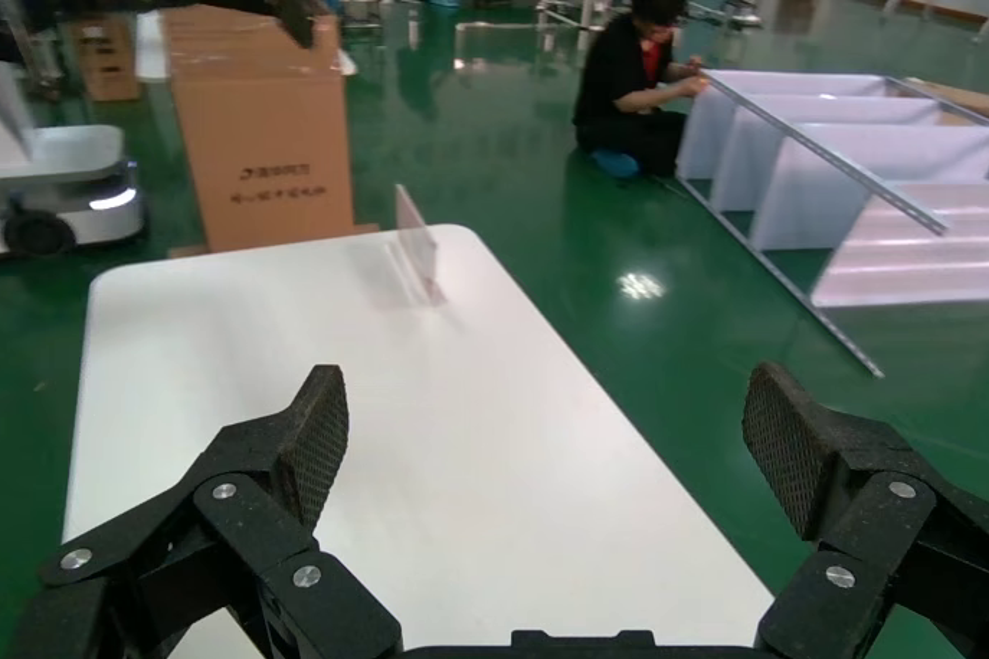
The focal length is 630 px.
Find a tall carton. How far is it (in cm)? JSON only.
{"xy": [261, 123], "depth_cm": 153.7}
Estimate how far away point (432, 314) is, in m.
0.852
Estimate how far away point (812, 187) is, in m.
2.172
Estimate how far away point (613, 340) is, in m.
1.888
